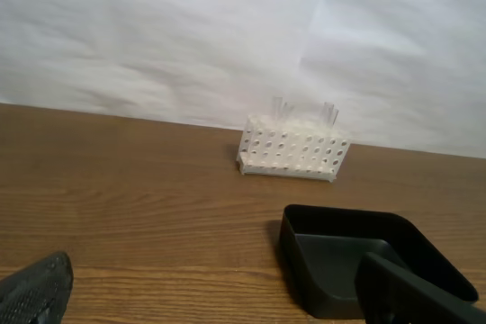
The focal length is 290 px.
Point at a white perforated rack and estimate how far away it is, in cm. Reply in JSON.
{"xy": [296, 148], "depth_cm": 49.1}
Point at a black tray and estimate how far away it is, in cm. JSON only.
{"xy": [328, 235], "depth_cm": 40.8}
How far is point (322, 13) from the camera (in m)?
0.567
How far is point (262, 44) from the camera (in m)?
0.580
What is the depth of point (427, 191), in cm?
58.1
